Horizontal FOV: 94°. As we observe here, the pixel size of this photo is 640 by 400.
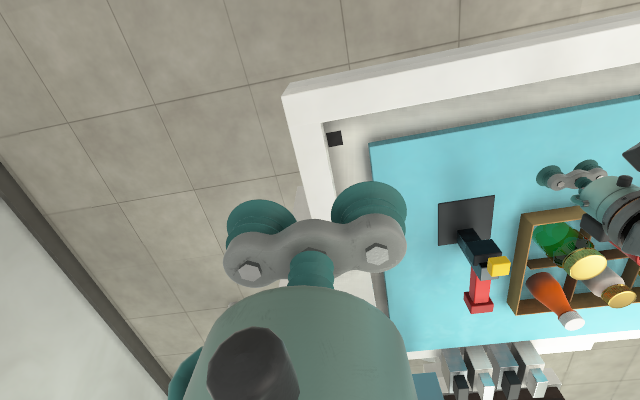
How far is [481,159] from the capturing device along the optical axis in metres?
0.500

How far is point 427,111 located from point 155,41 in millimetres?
1253

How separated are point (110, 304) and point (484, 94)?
247.4 centimetres

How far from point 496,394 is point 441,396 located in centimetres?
119.5

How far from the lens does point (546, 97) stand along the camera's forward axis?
47.5cm

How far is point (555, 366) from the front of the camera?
2.311 meters

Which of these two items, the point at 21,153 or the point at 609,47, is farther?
the point at 21,153

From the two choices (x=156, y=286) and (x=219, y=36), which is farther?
(x=156, y=286)

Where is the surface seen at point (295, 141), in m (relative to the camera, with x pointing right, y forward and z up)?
(-0.038, 0.468, 0.092)

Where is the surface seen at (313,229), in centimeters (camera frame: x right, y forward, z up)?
(-0.2, 10.7, -1.1)

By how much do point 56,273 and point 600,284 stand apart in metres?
2.411

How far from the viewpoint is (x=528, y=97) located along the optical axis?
47.6 cm

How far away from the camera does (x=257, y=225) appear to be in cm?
11.8

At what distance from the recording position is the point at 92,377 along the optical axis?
6.126 ft

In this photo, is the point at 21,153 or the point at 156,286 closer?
the point at 21,153

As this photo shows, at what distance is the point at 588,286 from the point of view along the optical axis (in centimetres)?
60.9

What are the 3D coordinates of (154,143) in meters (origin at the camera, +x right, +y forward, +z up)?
(-0.813, 1.467, 0.277)

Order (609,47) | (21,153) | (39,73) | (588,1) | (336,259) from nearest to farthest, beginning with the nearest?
(336,259)
(609,47)
(588,1)
(39,73)
(21,153)

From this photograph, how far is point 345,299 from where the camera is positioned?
0.065 m

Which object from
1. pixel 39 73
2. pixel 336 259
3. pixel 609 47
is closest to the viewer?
pixel 336 259

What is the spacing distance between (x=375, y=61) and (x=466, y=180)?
36.41 inches

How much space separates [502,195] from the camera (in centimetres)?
53.4

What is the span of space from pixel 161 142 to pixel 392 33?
1.168 m
